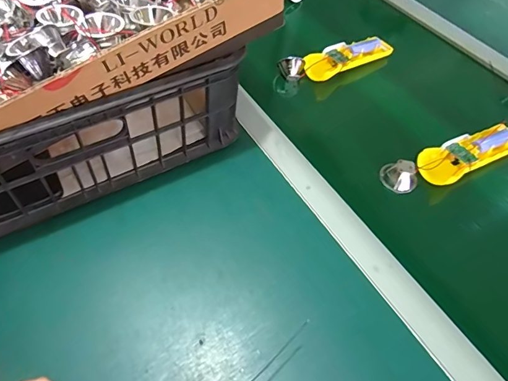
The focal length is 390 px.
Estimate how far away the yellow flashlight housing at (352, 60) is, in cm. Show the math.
Endpoints: (304, 75), (387, 43)
True span ≈ 14.4 cm
Apparent span = sqrt((387 - 304)^2 + (75 - 43)^2) = 89 px
Distance = focal length * true span / apparent span = 390 * 14.4 / 89 = 63.1 cm
